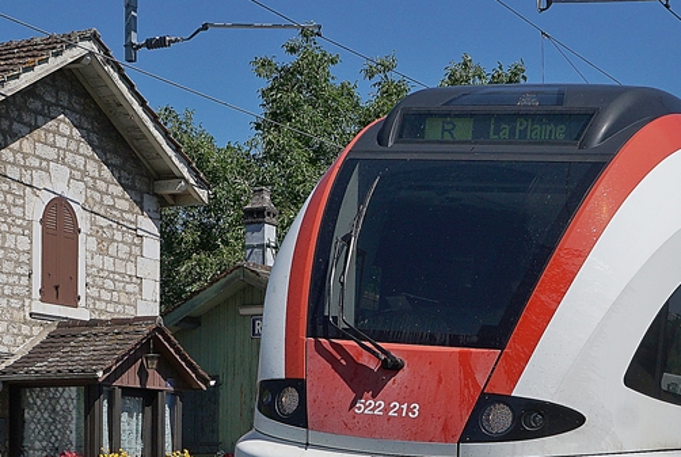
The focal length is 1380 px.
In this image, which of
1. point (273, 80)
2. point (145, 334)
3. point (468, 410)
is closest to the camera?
point (468, 410)

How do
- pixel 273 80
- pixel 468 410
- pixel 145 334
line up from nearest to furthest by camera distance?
pixel 468 410, pixel 145 334, pixel 273 80

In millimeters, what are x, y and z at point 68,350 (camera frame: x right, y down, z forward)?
(-3960, 1798, 20505)

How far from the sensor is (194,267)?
38779mm

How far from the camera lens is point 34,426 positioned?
66.6 feet

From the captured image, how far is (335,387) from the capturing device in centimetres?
773

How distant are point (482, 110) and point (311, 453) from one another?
235 cm

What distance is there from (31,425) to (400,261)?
13.5m

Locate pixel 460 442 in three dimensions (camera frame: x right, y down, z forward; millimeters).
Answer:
(634, 1133, 7218)

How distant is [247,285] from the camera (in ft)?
85.3

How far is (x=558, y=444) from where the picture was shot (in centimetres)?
710

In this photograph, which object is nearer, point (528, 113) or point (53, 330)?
point (528, 113)

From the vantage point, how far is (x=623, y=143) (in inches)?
310

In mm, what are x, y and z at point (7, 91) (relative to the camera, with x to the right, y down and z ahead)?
(-4592, -1881, 19746)

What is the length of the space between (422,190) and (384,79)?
36159 millimetres

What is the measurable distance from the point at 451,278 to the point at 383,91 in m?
36.3

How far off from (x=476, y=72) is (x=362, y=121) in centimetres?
467

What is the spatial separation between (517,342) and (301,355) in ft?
4.41

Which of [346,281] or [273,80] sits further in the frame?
[273,80]

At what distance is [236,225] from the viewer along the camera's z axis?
39476 mm

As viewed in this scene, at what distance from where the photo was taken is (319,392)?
7.79m

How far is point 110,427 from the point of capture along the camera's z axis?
20.4 metres

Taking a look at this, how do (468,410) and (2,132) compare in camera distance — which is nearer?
(468,410)
